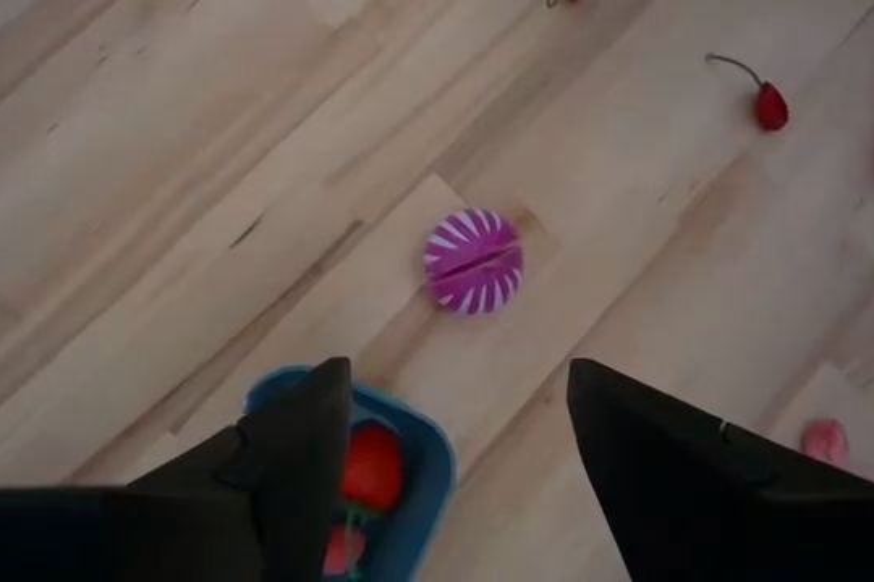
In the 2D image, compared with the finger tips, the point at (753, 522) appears lower.
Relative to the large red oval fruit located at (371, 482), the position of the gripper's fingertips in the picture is higher.
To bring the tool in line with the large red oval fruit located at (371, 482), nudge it left.
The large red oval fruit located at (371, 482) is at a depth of 263 mm.
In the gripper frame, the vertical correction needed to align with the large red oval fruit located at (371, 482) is 122 mm down.
